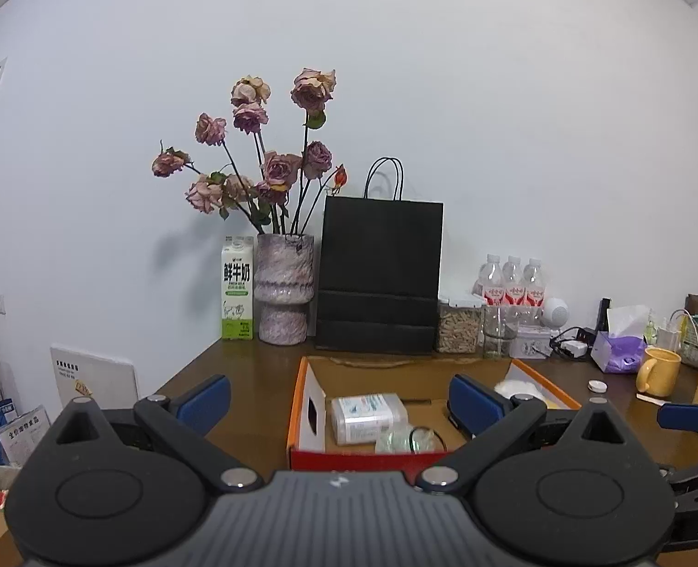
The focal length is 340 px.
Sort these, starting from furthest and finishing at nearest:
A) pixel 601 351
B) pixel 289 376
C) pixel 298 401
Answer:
pixel 601 351 > pixel 289 376 > pixel 298 401

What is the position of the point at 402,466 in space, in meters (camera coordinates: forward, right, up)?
(0.256, 0.046, -0.152)

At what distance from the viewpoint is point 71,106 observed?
0.76m

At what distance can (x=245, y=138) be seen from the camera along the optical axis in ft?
2.58

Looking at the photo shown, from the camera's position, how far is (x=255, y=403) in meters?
0.46

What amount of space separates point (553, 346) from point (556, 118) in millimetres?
618

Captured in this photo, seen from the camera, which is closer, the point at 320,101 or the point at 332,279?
the point at 320,101

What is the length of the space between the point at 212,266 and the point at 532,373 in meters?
0.75

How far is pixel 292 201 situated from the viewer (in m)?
0.74

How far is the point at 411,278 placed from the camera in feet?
2.33

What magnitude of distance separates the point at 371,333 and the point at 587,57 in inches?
43.00

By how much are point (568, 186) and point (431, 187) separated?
15.80 inches

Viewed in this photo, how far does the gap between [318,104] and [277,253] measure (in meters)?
0.32

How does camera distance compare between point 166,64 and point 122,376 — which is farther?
point 122,376

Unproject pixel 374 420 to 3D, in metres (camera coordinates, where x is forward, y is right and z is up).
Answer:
(0.366, 0.030, -0.154)

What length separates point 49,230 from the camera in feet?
2.69

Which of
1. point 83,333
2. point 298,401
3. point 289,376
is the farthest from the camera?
point 83,333

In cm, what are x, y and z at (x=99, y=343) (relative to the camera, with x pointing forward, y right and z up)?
(86.7, -78.6, -18.4)

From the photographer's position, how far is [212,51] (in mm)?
747

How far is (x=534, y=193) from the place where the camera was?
2.569 feet

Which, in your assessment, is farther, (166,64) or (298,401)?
(166,64)

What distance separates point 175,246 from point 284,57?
0.58 metres

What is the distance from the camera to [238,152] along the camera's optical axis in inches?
31.04
